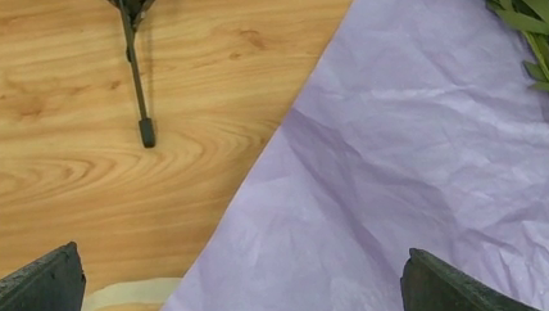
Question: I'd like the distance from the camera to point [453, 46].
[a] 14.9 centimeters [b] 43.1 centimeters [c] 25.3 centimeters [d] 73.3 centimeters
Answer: [b]

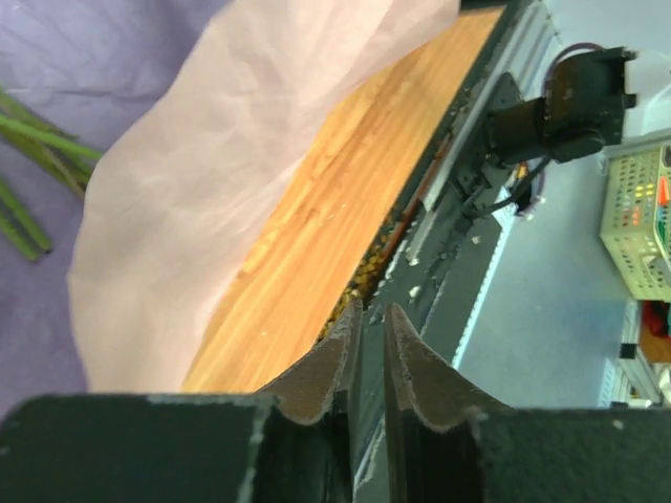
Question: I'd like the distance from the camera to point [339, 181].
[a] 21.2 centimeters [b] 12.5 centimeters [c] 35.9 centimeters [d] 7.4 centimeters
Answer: [c]

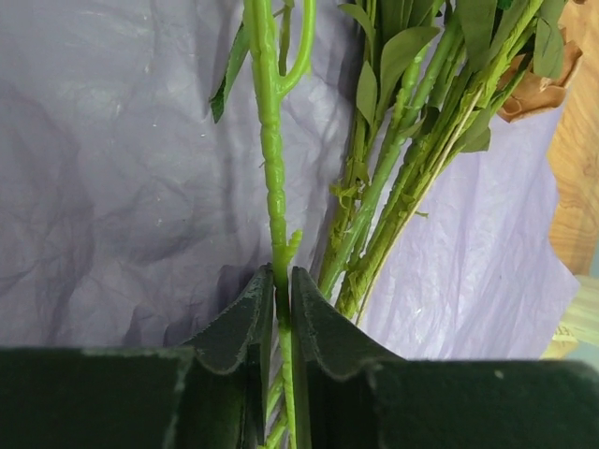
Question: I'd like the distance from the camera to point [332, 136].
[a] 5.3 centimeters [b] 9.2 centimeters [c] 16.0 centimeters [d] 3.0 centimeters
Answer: [c]

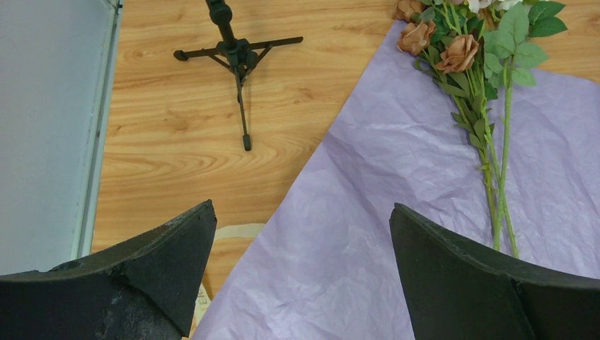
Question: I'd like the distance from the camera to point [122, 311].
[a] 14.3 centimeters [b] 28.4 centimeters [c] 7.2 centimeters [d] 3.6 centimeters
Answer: [c]

